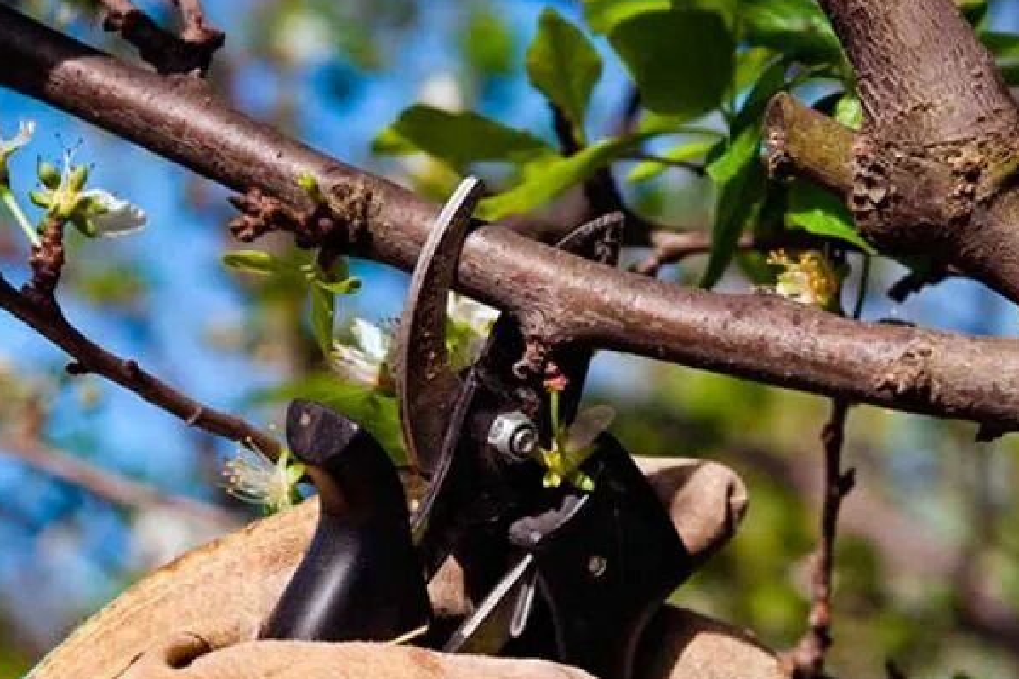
What distance is the sunlit leaf @ <677, 60> from the camera at? Give it in meters. -> about 0.614 m
What's the actual width across the sunlit leaf @ <677, 60>? Give it in meters. -> about 0.024 m
What depth would a depth sensor at the camera report for the green leaf @ <555, 176>? Give it in meters. -> about 0.616 m
The pruning shears @ <519, 589> — depth? Give it in meters. -> about 0.591 m
Let me know the length of the metal blade @ <431, 332>. Give it in meters. -> about 0.061 m
Estimate depth: the metal blade @ <431, 332>. Give it in meters. -> about 0.568 m
